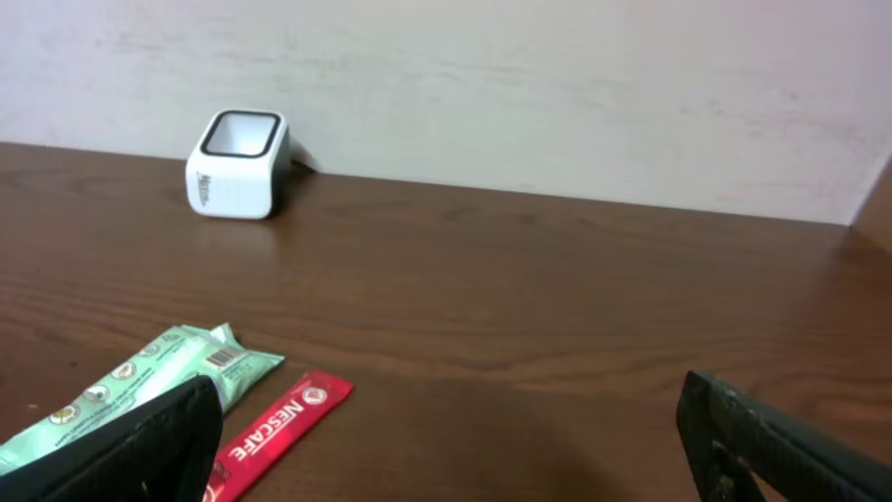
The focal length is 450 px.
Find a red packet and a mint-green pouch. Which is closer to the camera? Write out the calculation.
Red packet: pixel (243, 460), depth ≈ 24.5 cm
Mint-green pouch: pixel (193, 350), depth ≈ 29.1 cm
Depths: 24.5 < 29.1
Answer: red packet
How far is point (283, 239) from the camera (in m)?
0.462
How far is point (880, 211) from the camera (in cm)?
55.7
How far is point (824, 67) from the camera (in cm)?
50.0
